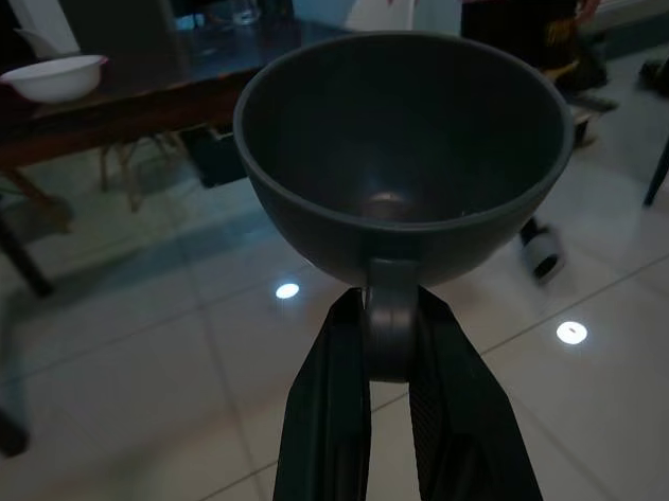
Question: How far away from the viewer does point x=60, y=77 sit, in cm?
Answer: 66.6 centimetres

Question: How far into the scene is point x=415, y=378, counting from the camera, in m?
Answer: 0.086 metres

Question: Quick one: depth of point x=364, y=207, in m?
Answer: 0.160 metres

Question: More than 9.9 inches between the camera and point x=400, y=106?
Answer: no

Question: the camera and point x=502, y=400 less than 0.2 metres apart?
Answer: yes

